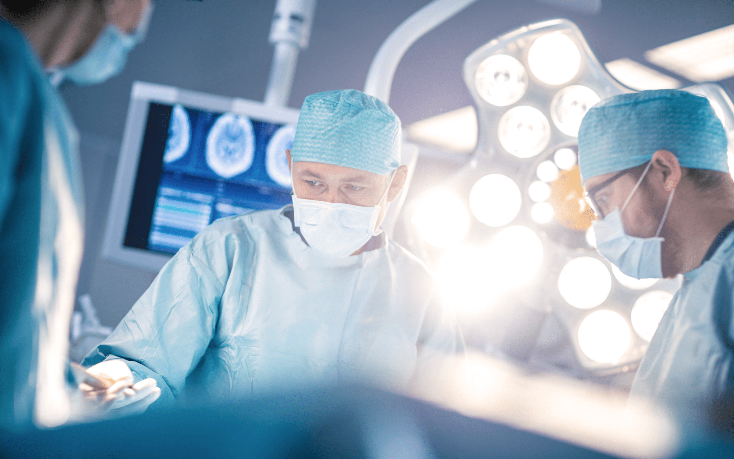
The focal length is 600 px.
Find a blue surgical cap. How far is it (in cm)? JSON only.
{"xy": [650, 132], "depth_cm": 93.5}
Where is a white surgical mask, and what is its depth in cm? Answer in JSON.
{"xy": [630, 246], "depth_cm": 96.6}
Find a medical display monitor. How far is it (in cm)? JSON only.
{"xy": [192, 170], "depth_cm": 134.5}
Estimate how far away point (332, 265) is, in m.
0.982
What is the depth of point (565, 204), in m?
1.249
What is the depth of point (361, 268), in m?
0.995
